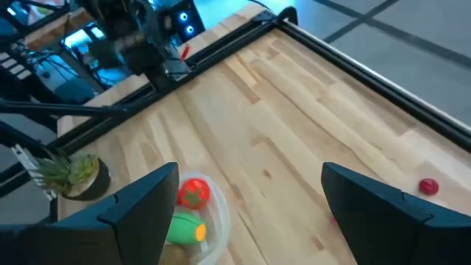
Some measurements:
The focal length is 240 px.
### Suppose a hand passes sideways just in front of the lens, blocking the red berry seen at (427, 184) earlier than the red tomato seen at (193, 191). From which side, right or left, did it enter?
right

### If the camera pans steadily, which direction, left or right, keeps the red berry in view the longest?
right

